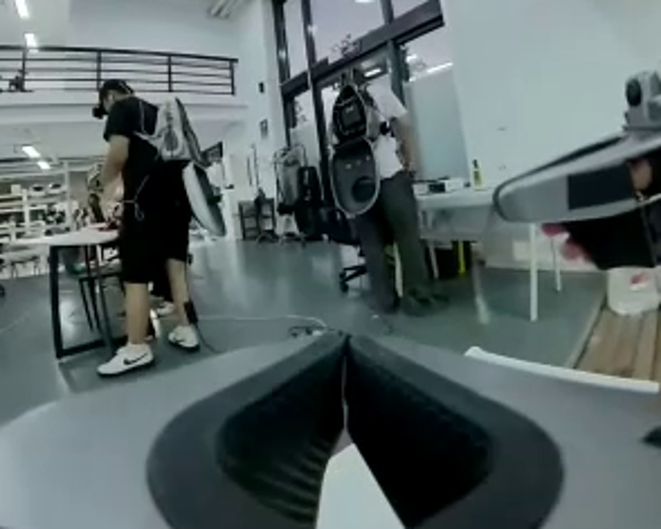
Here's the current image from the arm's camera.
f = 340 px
Point <275, 232> sits 5.92 m from the camera.
Between point <32, 271> and point <493, 73>, the one closer to the camera is point <493, 73>.
Point <32, 271> and point <270, 187> sit about 4.57 m from each other.
